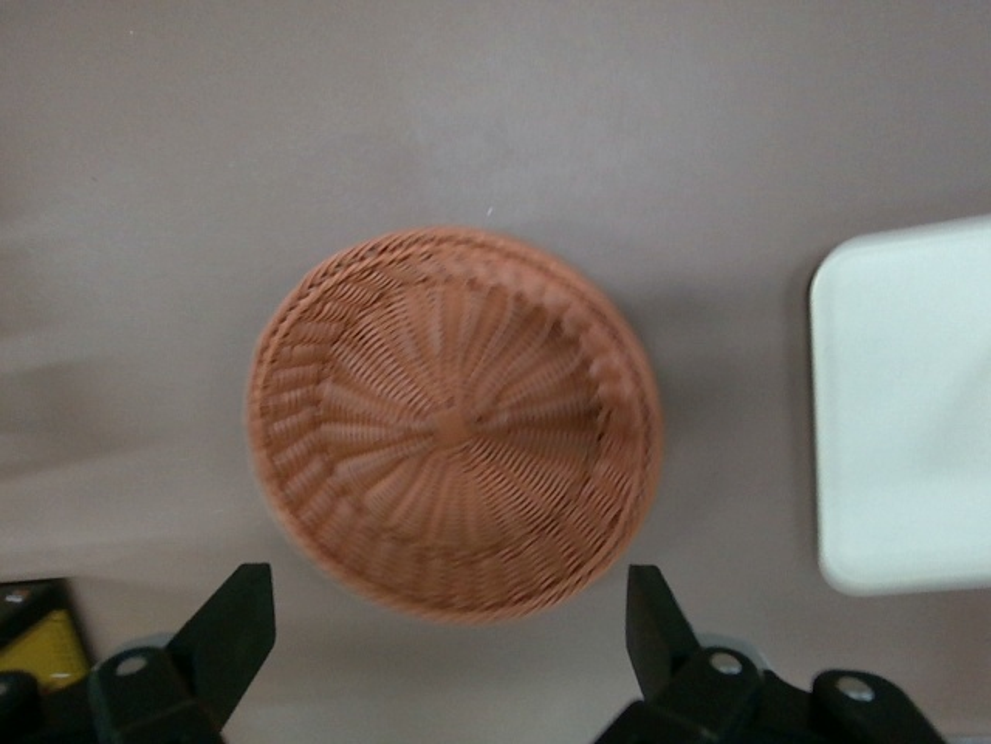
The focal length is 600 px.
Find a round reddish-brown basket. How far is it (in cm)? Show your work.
Pixel: (456, 409)
Edge pixels: (250, 425), (660, 425)
Span in the image = 660 - 250 = 410 px
Physical span ≈ 28.7 cm
Distance from the camera = focal length · physical span / span in the image = 600 · 28.7 / 410 = 42.0 cm
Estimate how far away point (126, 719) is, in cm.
9.1
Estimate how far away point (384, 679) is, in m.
0.545
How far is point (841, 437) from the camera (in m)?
0.440
